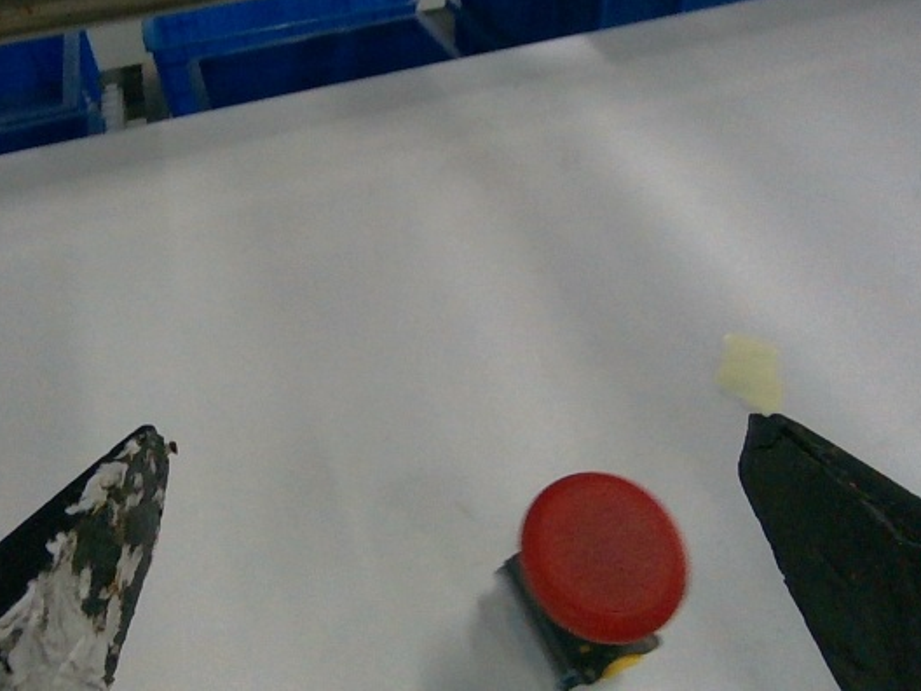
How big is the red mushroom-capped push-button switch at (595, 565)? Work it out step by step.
Actual size ≈ 3.7 cm
Edges: (546, 615), (659, 502)
Apparent size = √((659 - 546)² + (615 - 502)²) = 160 px
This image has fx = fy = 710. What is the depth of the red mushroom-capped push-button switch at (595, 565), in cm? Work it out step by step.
Distance = focal length · actual size / apparent size = 710 · 3.7 / 160 = 16.4 cm
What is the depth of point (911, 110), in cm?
38.5
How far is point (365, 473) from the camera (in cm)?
25.1
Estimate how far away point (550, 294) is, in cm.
30.3
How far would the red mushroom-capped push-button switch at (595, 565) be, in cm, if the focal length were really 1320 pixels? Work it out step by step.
Distance = focal length · actual size / apparent size = 1320 · 3.7 / 160 = 30.5 cm
